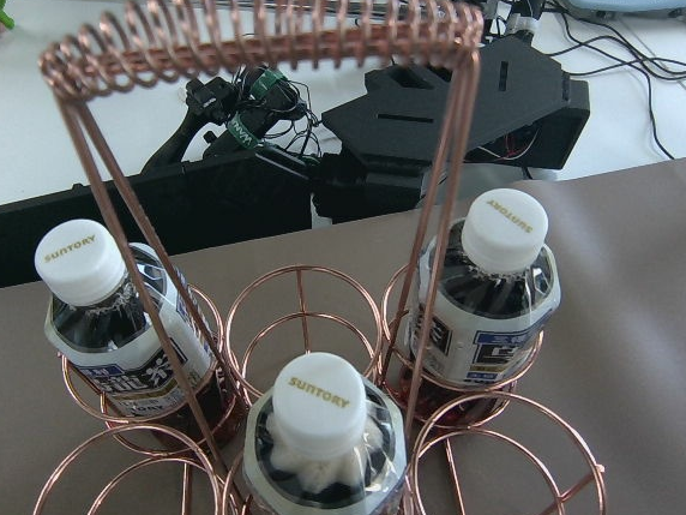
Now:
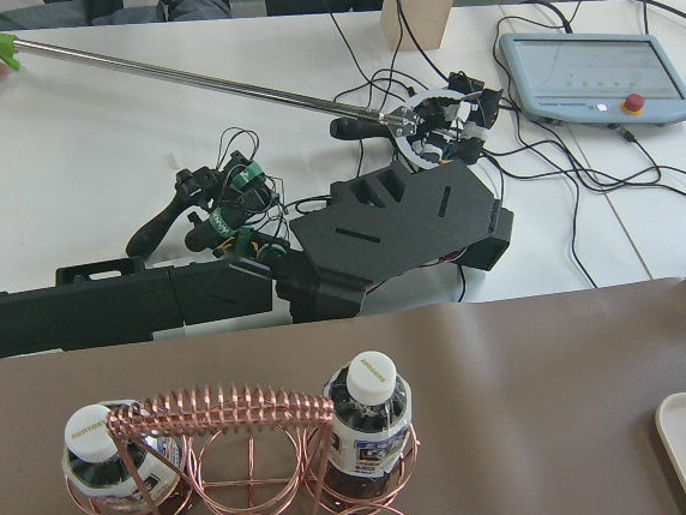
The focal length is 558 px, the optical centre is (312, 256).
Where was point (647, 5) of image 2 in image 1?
out of view
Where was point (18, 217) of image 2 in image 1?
[17, 167]
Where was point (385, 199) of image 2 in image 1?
[433, 81]
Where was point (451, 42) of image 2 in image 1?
out of view
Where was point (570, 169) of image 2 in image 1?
[633, 60]
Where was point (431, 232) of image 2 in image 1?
[493, 106]
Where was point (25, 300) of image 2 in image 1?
[15, 212]
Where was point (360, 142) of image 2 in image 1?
hidden
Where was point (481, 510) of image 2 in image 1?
[612, 413]
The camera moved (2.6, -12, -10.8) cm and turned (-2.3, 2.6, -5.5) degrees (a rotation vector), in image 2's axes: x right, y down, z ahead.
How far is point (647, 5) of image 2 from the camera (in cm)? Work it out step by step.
In image 1: out of view, so can't triangulate
Depth ~ 113.6 cm
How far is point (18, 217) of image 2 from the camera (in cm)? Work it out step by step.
In image 1: (17, 167)
Lens distortion: small
With the camera's turn undone = (17, 167) rotated by (2.3, -2.6, 5.5) degrees = (-7, 111)
Shift in y = 111 - 217 = -106 px
Pixels from centre = 111 - 256 = -145 px
Depth = (focal length * move down - pixels from centre * move ahead) / shift = (558 * (-12) - (-145) * (-10.8)) / (-106) = (-6696 - 1566) / (-106) = -8262 / (-106) = 77.9 cm
